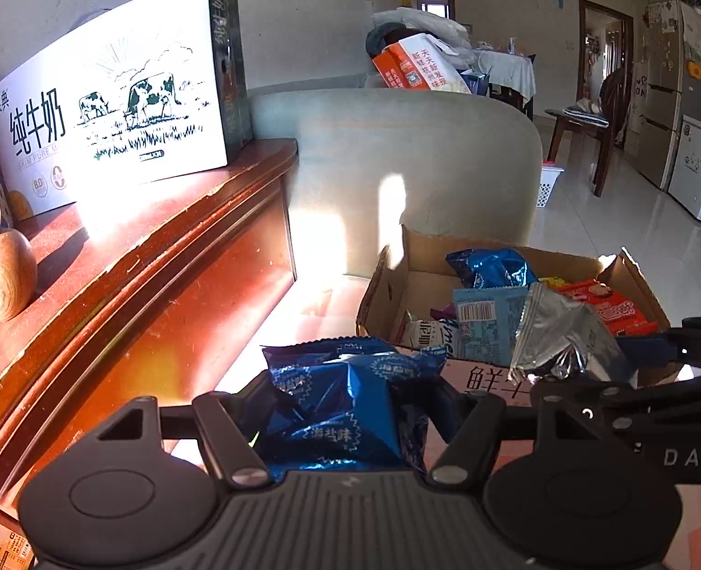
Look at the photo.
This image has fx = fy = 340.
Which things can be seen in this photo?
There are shiny snack packets, an open cardboard box, a milk carton box with cows on it, a reddish wooden surface, a chair, a fridge and a black gripper.
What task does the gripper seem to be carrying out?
It seems to be moving a snack packet into or out of an open box.
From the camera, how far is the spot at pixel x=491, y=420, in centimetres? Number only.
7.9
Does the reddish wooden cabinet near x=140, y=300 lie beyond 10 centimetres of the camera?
yes
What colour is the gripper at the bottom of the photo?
Black or dark grey.
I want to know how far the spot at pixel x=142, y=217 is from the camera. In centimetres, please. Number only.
21.8
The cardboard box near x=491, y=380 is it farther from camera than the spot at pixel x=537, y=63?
no
